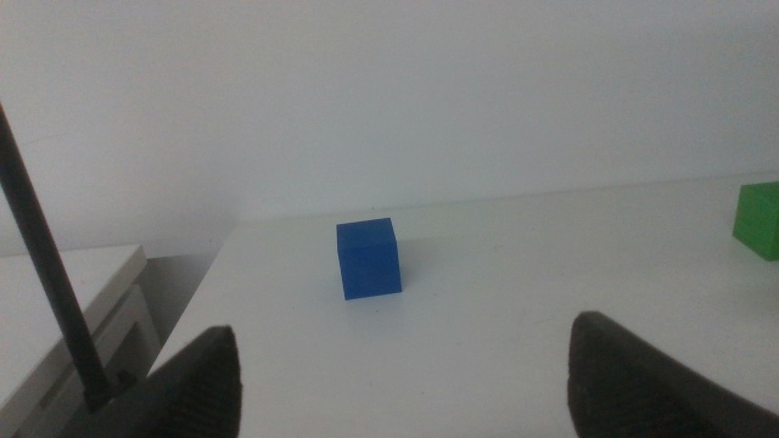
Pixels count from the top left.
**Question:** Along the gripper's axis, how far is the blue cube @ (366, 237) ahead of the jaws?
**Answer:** 13.5 in

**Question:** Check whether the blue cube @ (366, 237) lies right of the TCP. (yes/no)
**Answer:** no

